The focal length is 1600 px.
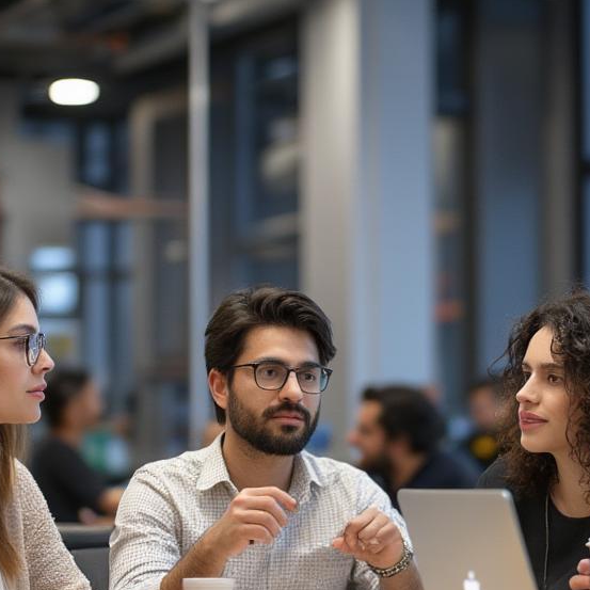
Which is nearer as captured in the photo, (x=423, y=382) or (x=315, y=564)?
(x=315, y=564)

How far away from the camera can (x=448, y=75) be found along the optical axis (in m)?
10.1

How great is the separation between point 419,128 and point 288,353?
6.06 m

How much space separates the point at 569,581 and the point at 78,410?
4860 mm

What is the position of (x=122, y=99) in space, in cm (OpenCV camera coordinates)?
(-102, -114, 945)

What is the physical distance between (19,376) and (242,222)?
24.2ft

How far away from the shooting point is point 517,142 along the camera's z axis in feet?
33.2

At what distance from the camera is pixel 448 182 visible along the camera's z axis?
32.9ft

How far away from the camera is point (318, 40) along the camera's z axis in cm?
927

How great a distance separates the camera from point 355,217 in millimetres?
8968

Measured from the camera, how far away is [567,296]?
312 cm

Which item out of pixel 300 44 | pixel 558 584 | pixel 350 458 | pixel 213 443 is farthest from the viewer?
pixel 300 44

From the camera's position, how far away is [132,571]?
2980 millimetres

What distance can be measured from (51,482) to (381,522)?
3.92 m

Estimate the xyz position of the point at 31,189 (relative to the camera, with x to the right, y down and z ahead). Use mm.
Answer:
(-1521, -610, 9250)

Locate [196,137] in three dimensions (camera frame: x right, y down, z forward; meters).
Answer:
(-0.55, -0.89, 9.05)

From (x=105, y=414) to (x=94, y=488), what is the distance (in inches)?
107

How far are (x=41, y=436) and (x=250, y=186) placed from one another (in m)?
2.30

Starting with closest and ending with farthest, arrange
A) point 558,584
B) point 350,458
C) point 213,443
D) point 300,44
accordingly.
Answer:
point 558,584
point 213,443
point 350,458
point 300,44

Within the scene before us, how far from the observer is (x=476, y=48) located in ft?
32.9

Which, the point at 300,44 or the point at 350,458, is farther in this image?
the point at 300,44

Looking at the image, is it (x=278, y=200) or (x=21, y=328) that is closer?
(x=21, y=328)

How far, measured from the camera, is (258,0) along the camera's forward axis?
935 cm
